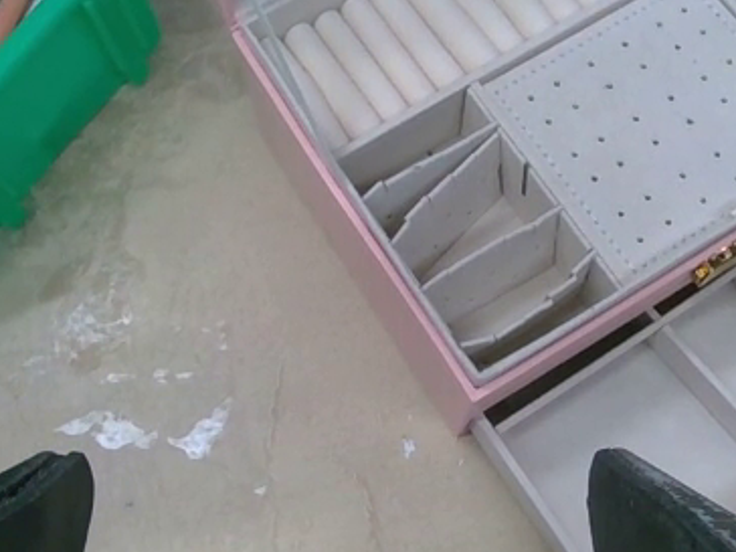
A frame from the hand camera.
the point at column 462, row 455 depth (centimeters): 36.0
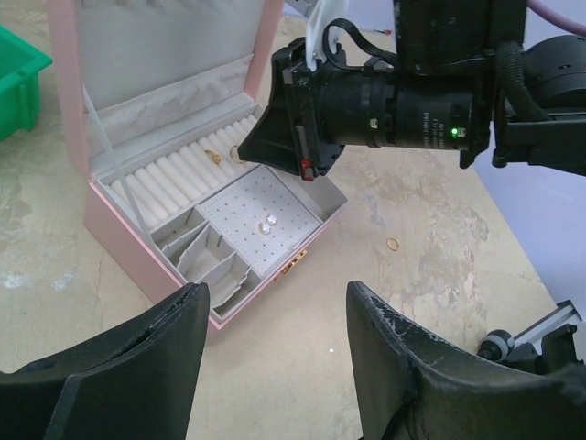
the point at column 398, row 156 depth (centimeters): 72.0
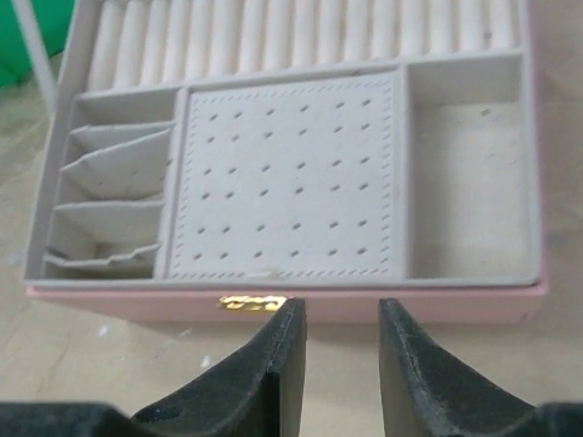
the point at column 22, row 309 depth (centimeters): 35.8
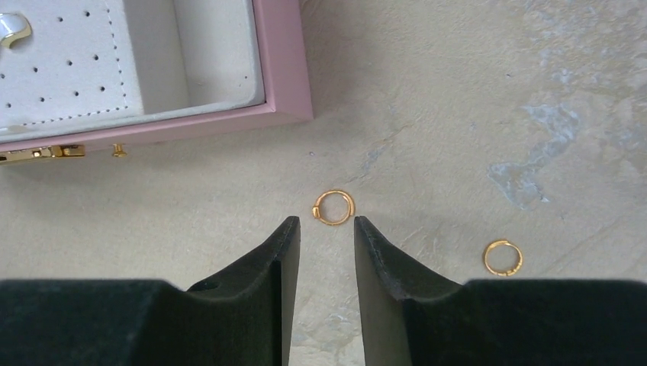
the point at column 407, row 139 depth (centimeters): 19.0
